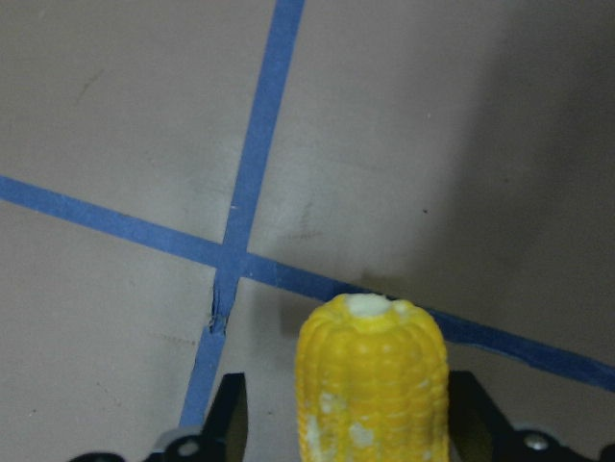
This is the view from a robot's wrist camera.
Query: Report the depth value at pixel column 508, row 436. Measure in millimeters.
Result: I'd estimate 110mm.
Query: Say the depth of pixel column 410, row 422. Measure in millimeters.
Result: It's about 131mm away.
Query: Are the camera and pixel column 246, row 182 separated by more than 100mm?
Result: Yes.
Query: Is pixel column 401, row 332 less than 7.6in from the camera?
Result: Yes.
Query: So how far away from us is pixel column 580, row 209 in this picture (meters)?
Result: 0.153m, roughly.
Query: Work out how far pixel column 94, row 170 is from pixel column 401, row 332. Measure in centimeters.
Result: My estimate is 13.0cm.
